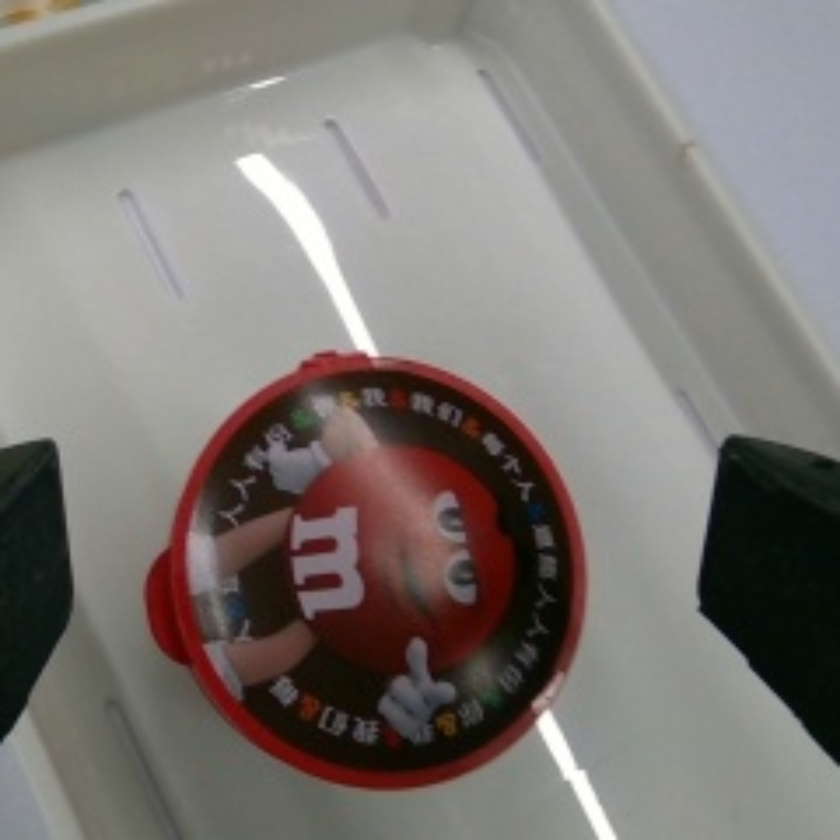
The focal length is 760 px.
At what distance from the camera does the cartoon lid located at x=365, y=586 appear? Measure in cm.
11 centimetres

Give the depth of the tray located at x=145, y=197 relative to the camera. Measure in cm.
20 centimetres

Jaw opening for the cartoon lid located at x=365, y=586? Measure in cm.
6 centimetres

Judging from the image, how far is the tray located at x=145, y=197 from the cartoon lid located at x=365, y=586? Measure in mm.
137 millimetres

